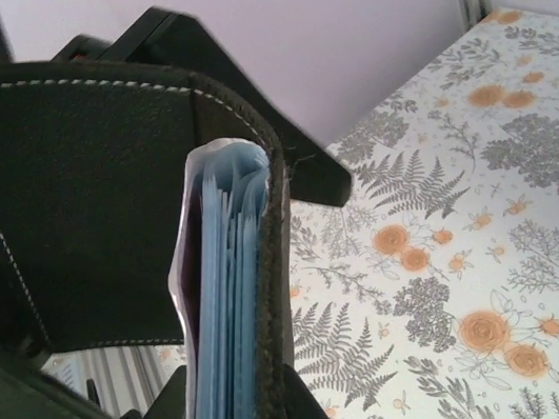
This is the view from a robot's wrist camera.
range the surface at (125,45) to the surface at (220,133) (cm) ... 6
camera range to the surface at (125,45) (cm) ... 14
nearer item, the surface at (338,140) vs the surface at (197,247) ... surface at (197,247)
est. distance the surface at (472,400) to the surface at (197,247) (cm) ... 41
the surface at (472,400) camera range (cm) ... 41
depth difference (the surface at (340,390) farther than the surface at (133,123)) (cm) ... 36
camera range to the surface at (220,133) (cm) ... 10
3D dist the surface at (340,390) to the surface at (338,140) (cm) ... 37
